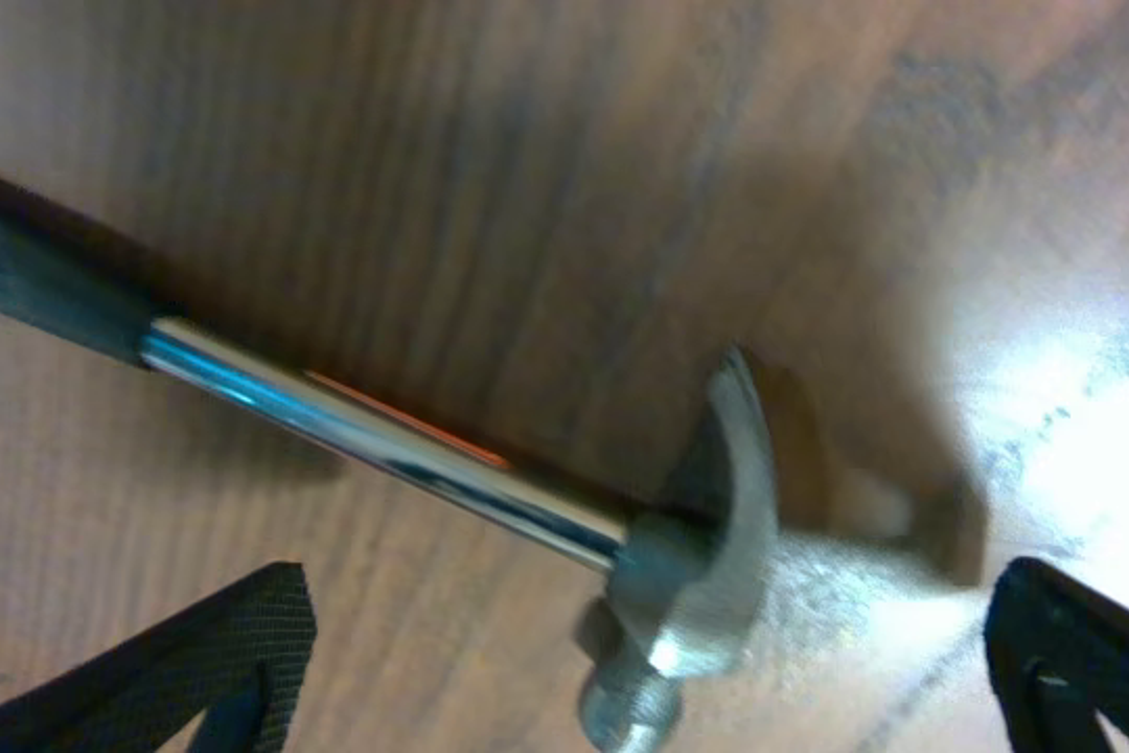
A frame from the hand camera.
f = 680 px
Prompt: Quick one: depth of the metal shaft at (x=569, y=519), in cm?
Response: Around 10.3 cm

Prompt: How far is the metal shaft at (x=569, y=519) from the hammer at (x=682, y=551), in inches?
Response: Around 0.7 in

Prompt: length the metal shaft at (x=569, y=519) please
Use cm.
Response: Around 8.0 cm

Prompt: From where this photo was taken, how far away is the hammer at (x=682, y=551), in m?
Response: Around 0.097 m

